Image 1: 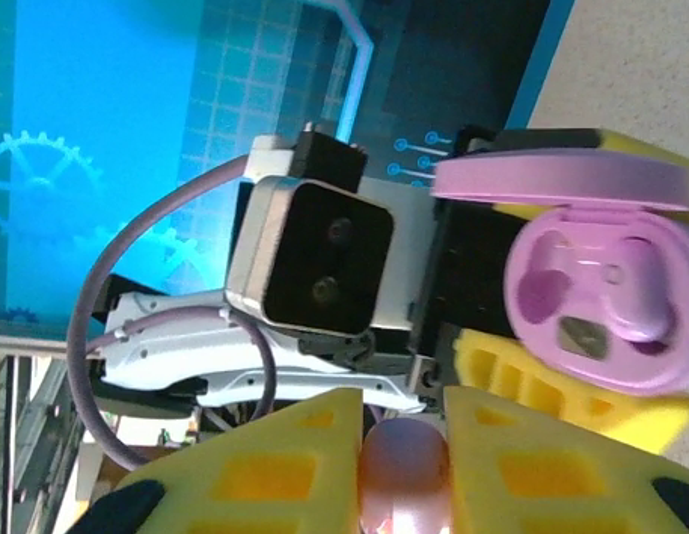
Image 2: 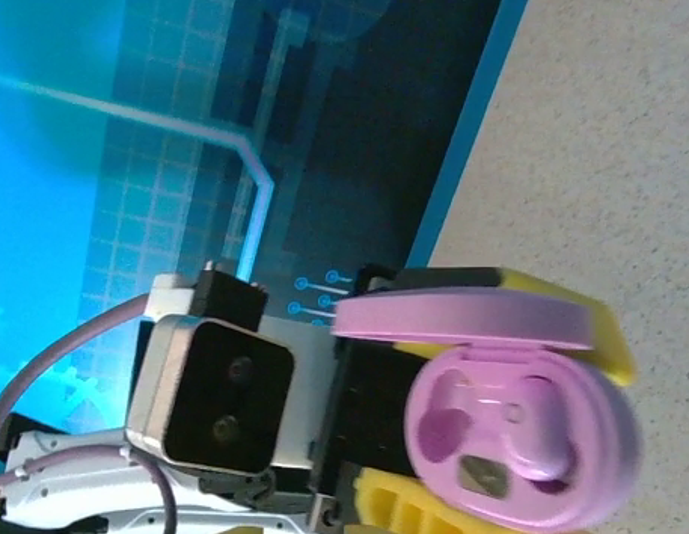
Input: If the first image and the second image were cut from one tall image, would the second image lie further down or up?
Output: up
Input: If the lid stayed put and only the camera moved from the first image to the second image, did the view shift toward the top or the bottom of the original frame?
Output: the top
